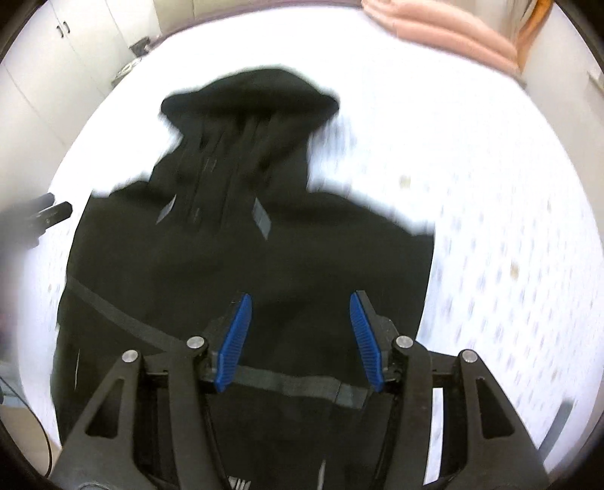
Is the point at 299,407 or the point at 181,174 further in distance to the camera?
the point at 181,174

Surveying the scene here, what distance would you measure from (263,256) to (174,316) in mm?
137

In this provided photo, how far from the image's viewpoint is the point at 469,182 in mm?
373

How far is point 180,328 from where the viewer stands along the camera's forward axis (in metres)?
0.237

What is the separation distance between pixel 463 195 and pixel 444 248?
0.461 feet

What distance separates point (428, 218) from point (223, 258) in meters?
0.318

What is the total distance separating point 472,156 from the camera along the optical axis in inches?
16.05

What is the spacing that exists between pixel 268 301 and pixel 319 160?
0.258 metres

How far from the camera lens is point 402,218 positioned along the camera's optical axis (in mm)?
336

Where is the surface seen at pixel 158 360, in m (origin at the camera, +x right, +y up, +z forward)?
(-0.054, -0.045, 0.066)

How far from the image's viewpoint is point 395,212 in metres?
0.341

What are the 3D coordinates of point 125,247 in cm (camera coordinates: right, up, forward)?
(-26.6, -1.0, 27.7)

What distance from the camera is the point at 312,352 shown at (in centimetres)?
22.9

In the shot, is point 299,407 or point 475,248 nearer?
point 299,407

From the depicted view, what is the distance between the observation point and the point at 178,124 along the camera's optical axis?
0.365 meters

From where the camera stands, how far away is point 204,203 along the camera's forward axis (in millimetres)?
310

